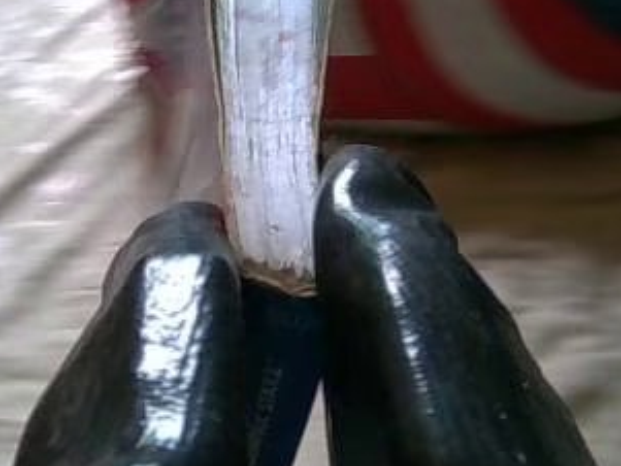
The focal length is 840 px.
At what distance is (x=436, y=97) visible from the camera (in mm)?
733

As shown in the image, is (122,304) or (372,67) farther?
(372,67)

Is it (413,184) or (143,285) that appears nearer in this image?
(143,285)

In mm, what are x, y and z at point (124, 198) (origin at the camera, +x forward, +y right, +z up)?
(748, -174, 30)

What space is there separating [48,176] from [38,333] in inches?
8.32

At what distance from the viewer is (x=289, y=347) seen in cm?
8.4

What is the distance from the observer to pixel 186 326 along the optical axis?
0.211 feet

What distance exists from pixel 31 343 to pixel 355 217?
57.7 cm

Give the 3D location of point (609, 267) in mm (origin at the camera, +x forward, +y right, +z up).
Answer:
(660, 230, -27)

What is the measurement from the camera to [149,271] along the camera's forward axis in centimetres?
7.0

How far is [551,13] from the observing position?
67.9 centimetres

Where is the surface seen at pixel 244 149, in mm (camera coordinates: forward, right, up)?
(98, -8, 10)

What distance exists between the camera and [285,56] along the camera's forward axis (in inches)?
4.30

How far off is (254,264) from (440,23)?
64.5 centimetres

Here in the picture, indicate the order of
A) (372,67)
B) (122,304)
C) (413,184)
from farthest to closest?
(372,67)
(413,184)
(122,304)

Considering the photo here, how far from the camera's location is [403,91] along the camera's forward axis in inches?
28.84

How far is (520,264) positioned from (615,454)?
0.591ft

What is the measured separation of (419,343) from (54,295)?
624mm

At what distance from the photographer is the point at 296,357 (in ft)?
0.278

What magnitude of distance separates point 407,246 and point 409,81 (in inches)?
26.27

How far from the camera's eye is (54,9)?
42.26 inches

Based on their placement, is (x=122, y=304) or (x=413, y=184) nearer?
(x=122, y=304)

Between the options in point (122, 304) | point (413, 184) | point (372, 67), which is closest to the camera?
point (122, 304)
